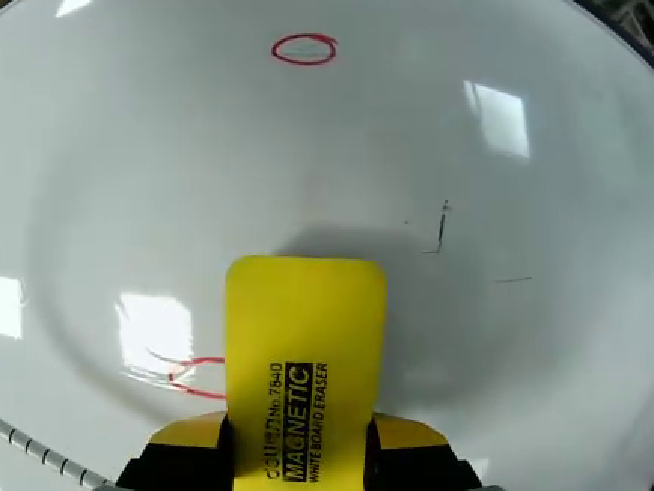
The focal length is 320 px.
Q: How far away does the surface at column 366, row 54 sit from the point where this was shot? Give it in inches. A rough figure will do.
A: 5 in
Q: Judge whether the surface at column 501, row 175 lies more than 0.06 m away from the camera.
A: Yes
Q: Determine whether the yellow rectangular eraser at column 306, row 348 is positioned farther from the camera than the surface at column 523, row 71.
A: No
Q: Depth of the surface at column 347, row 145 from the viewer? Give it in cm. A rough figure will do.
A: 13 cm
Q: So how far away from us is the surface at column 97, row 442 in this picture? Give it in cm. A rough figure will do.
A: 11 cm
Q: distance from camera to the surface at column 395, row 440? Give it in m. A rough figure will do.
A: 0.08 m
